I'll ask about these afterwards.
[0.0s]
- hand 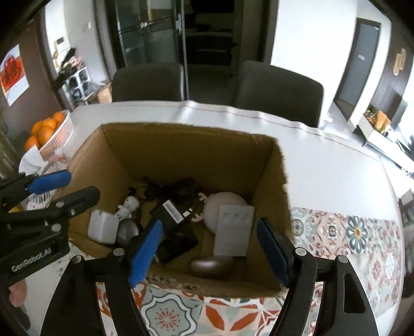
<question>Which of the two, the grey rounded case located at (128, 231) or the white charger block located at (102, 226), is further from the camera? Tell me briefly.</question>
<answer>That would be the grey rounded case.</answer>
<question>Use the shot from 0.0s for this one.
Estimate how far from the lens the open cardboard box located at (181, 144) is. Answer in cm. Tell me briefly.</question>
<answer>It's about 19.2 cm away.</answer>
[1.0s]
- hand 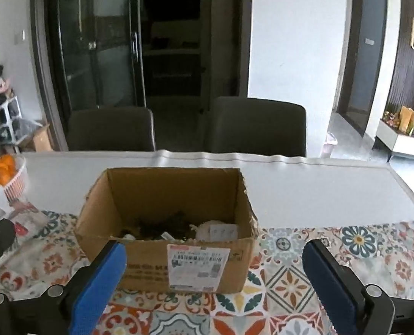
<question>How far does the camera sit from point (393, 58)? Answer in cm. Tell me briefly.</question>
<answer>It's roughly 177.1 cm from the lens.</answer>
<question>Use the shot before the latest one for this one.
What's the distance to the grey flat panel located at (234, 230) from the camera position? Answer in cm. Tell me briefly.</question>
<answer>The depth is 20.5 cm.</answer>
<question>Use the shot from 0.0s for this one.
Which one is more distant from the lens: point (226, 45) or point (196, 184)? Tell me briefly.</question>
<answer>Point (226, 45) is further away.</answer>
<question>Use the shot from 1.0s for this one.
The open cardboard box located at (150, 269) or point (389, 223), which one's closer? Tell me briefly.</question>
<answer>It looks like the open cardboard box located at (150, 269) is nearer.</answer>
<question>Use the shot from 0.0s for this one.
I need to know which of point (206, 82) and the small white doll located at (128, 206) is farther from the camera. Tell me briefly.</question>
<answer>Point (206, 82) is more distant.</answer>
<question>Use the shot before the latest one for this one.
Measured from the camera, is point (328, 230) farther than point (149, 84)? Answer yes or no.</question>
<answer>No</answer>
